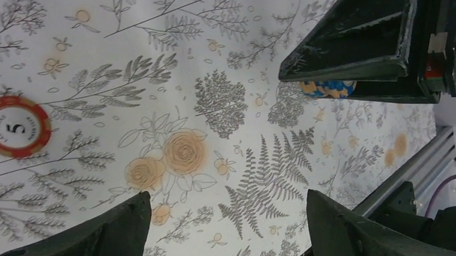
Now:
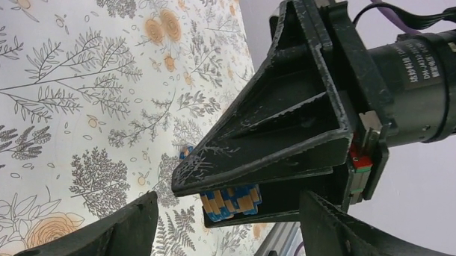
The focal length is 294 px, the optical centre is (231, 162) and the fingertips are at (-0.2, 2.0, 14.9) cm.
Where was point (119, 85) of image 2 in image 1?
[238, 4]
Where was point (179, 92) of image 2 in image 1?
[304, 2]
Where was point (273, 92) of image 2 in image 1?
out of view
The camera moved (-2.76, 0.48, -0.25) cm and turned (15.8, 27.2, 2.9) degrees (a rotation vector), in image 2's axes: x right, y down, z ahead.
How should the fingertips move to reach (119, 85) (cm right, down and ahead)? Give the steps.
In image 1: (238, 4)
Lens distortion: small
Without the rotation = (238, 4) rotated by (-15.8, -27.2, -2.9) degrees = (89, 91)
Disparity in x = 89 - 119 = -30 px
Pixels from centre = 89 - 231 = -142 px
Depth = (focal length * move right - pixels from centre * move ahead) / disparity = (294 * (-2.76) - (-142) * (-0.25)) / (-30) = (-811.44 - 35.5) / (-30) = -846.94 / (-30) = 28.2 cm
Right of the camera = (x - centre x) * depth / focal length = (119 - 231) * 28.2 / 294 = -10.7 cm
Down from the camera = (y - centre y) * depth / focal length = (85 - 162) * 28.2 / 294 = -7.4 cm
From the fingertips = (right, down, depth) - fingertips = (-10.7, -7.4, 28.2) - (-0.2, 2.0, 14.9) = (-10.5, -9.4, 13.3) cm
Between the fingers? no
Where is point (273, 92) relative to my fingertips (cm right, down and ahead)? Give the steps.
In image 1: out of view, so can't triangulate
Depth by eye ≈ 15.0 cm
Right of the camera = (x - centre x) * depth / focal length = (273 - 231) * 15.0 / 294 = 2.1 cm
Down from the camera = (y - centre y) * depth / focal length = (92 - 162) * 15.0 / 294 = -3.6 cm
From the fingertips = (right, down, depth) - fingertips = (2.1, -3.6, 15.0) - (-0.2, 2.0, 14.9) = (2.3, -5.6, 0.1) cm
Between the fingers? no
